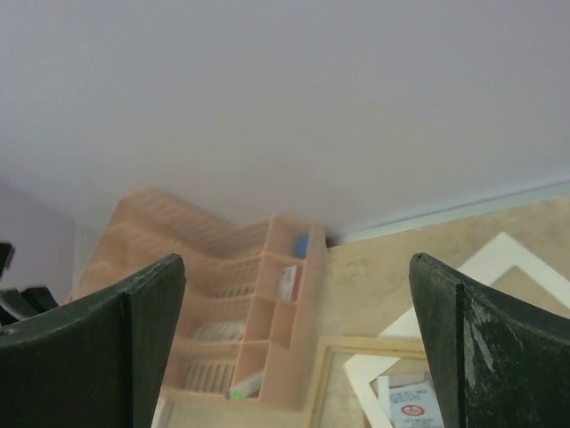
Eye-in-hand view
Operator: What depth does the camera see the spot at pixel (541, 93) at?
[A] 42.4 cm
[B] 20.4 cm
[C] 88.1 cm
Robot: A
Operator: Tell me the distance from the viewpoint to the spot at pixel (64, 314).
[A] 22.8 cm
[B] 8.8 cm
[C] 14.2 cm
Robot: B
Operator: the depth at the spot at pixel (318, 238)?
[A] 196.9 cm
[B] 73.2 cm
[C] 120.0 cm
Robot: B
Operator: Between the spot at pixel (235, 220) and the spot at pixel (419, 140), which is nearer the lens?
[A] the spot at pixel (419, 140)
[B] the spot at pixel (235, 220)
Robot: A
